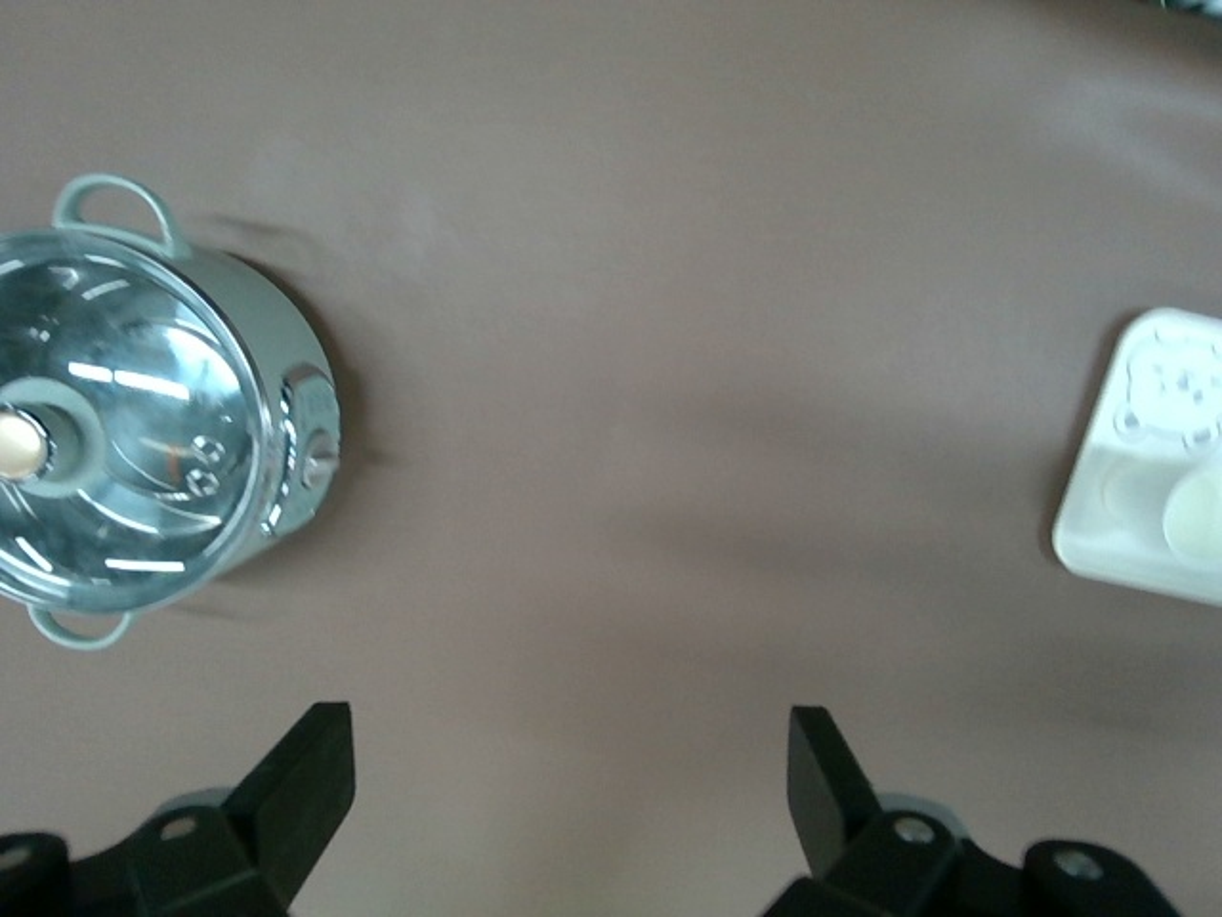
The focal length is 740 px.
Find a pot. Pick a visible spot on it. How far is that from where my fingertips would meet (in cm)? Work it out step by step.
Where the fingertips would meet: at (570, 746), depth ≈ 16.4 cm
Pot: at (172, 409), depth ≈ 53.9 cm
Ahead = object depth - fingertip depth = 53.9 - 16.4 = 37.5 cm
Right of the fingertips ≈ -31.6 cm
Down from the fingertips ≈ -10.4 cm
Distance = √(ahead² + right² + down²) = √(37.5² + (-31.6)² + (-10.4)²) = 50.1 cm
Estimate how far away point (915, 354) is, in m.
0.593
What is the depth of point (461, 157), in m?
0.560
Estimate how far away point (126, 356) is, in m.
0.531
